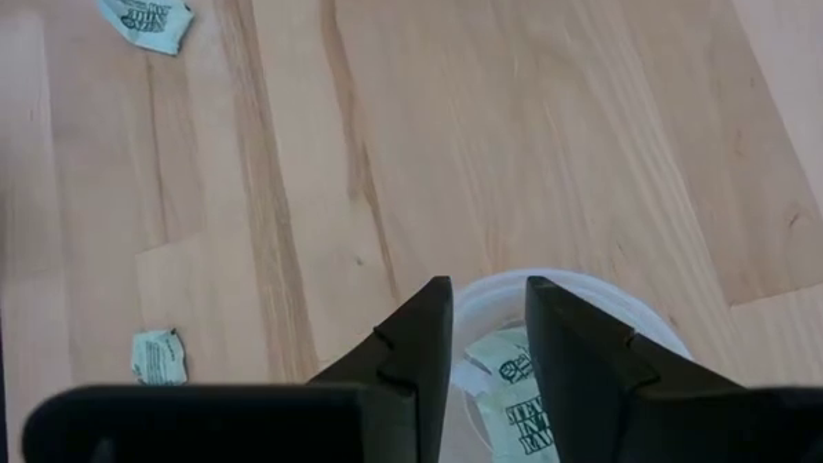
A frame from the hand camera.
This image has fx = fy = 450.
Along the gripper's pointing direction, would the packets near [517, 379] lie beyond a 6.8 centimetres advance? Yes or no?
No.

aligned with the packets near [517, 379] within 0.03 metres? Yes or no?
No.

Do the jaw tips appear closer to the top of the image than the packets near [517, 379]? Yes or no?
Yes.

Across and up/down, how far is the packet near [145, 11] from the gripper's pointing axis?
Left: 18.6 centimetres, up: 7.8 centimetres.

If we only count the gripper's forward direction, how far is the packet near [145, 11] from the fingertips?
Approximately 18.9 centimetres.

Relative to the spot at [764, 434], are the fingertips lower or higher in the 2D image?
Higher.

